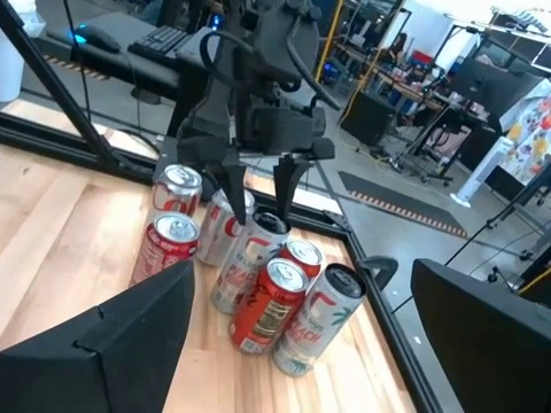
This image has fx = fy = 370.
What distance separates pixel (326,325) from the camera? 433 mm.
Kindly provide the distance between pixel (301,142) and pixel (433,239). 3281 mm.
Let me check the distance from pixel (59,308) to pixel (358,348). 422 mm.
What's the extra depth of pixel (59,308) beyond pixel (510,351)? 354 mm.
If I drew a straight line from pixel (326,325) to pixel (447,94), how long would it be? 4946 mm.
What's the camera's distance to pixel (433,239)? 3353 mm.
